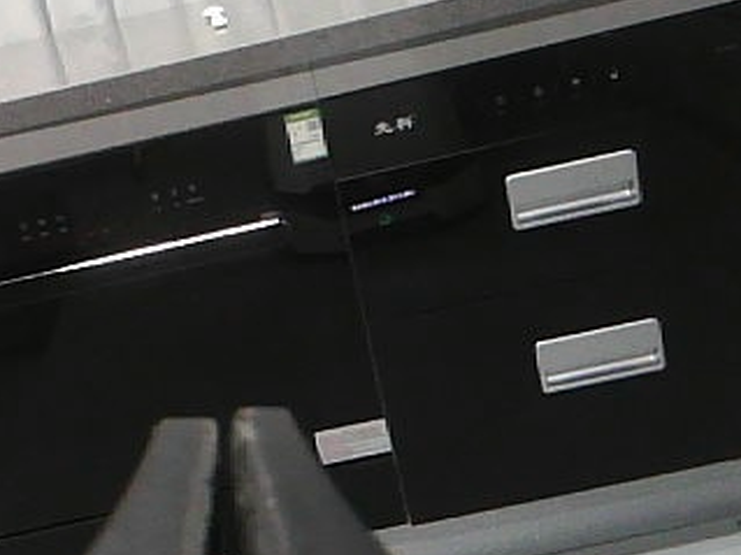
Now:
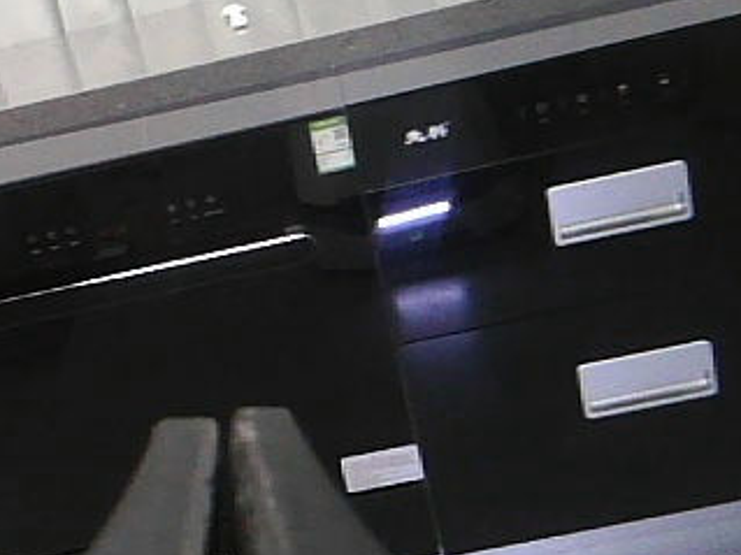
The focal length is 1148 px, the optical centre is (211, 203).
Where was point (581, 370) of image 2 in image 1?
[539, 347]
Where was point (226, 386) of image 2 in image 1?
[208, 366]
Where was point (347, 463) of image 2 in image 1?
[320, 437]
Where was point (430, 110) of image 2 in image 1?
[398, 103]
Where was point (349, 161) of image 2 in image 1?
[322, 151]
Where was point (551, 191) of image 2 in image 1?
[510, 179]
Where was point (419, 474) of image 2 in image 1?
[387, 447]
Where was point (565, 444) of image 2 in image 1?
[524, 417]
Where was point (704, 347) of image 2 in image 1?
[653, 324]
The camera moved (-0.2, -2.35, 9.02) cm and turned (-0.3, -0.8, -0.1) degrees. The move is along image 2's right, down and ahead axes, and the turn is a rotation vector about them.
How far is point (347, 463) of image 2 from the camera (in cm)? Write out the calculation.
Same point in image 1: (320, 437)
Lens distortion: small
With the camera's turn undone = (320, 437) rotated by (0.3, 0.8, 0.1) degrees = (336, 431)
Parallax in y = 431 - 463 = -32 px
Pixels from centre = 431 - 203 = 228 px
Depth = (focal length * move down - pixels from centre * move ahead) / parallax = (1148 * (-2.35) - 228 * 9.02) / (-32) = (-2697.8 - 2056.56) / (-32) = -4754.36 / (-32) = 148.6 cm
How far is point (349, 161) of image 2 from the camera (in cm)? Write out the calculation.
Same point in image 1: (322, 151)
Lens distortion: small
With the camera's turn undone = (322, 151) rotated by (0.3, 0.8, 0.1) degrees = (338, 145)
Parallax in y = 145 - 161 = -16 px
Pixels from centre = 145 - 203 = -58 px
Depth = (focal length * move down - pixels from centre * move ahead) / parallax = (1148 * (-2.35) - (-58) * 9.02) / (-16) = (-2697.8 - (-523.16)) / (-16) = -2174.64 / (-16) = 135.9 cm
